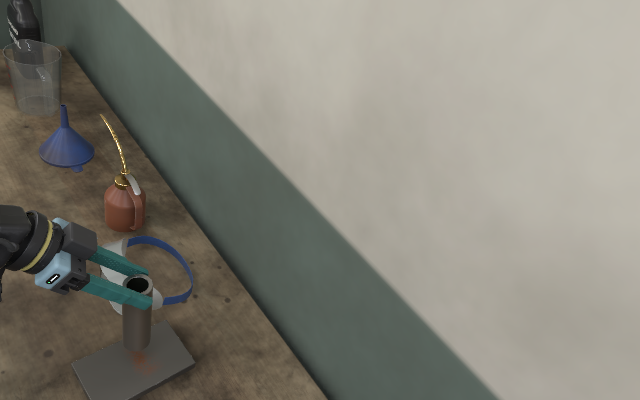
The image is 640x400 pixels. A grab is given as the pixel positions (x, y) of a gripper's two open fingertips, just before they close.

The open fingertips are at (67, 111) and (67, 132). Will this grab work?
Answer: Yes

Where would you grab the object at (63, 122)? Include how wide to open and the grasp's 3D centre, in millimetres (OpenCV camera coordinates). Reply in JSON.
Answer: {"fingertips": [[54, 116], [75, 117]], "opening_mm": 41, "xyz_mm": [-559, -182, 1105]}

